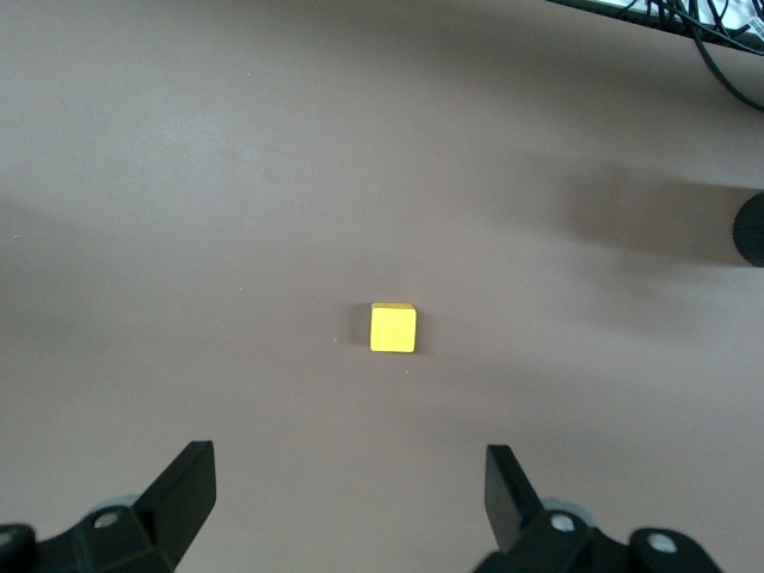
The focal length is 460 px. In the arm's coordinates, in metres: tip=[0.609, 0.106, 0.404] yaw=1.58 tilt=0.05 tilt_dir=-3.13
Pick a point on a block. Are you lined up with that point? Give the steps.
Block: at (394, 319)
Going straight down, the gripper lands at: (372, 321)
Error right in the picture ≈ 0.025 m
Error up in the picture ≈ 0.003 m
Picture right, in the arm's axes = (cos(yaw), sin(yaw)) = (cos(1.58), sin(1.58)) = (-0.009, 1.000)
Picture up, in the arm's axes = (-sin(yaw), cos(yaw)) = (-1.000, -0.009)
Move = error right · picture right + error up · picture up = 0.025 · (-0.009, 1.000) + 0.003 · (-1.000, -0.009) = (-0.003, 0.025) m
Target = tip + move = (0.609, 0.106) + (-0.003, 0.025) = (0.606, 0.131) m
Length of the move = √((-0.003)² + 0.025²) = 0.025 m
Lined up (within 0.02 m)? 0.025 ≥ 0.02, so no
